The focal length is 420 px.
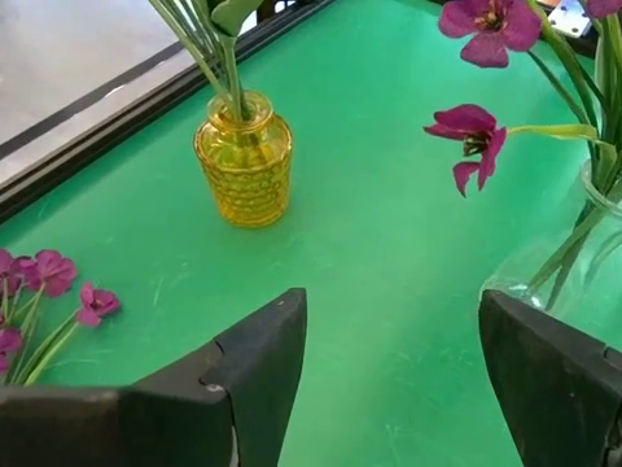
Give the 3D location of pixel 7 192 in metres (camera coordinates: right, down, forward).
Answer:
(-0.243, -0.033, 0.354)

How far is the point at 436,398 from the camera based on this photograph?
0.275 meters

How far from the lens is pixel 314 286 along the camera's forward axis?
1.070 feet

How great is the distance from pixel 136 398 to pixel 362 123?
42.7 centimetres

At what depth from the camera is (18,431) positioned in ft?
0.122

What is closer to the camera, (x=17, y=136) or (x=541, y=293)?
(x=541, y=293)

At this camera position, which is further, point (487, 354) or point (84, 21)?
point (84, 21)

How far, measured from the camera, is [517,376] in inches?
2.97

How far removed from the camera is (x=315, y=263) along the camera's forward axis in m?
0.338

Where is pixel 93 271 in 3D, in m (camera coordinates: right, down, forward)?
(-0.164, 0.029, 0.330)

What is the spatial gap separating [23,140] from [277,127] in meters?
1.697

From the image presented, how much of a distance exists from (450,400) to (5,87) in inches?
84.93

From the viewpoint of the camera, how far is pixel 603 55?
15.3 centimetres

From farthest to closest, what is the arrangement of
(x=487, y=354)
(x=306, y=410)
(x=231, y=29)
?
(x=306, y=410)
(x=231, y=29)
(x=487, y=354)

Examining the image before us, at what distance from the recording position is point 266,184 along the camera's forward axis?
0.315 m

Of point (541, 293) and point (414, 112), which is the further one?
point (414, 112)

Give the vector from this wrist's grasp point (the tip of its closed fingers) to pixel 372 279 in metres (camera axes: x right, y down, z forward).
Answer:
(0.031, 0.016, 0.222)

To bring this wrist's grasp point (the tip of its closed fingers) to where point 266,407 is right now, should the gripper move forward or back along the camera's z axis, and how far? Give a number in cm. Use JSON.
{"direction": "back", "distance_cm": 2.7}

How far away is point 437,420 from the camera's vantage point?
267 millimetres

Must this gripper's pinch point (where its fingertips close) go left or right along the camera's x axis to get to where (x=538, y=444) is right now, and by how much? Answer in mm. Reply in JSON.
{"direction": "right", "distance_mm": 21}

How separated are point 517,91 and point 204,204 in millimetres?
389

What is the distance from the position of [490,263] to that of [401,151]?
14.7 cm

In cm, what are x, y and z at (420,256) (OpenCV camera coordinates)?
(9.1, 1.9, 34.3)

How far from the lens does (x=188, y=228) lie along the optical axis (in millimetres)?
355

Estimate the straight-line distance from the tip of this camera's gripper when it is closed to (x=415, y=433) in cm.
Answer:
19.5

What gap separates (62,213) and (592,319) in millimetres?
438

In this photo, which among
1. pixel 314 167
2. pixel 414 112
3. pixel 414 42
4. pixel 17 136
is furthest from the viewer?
pixel 17 136
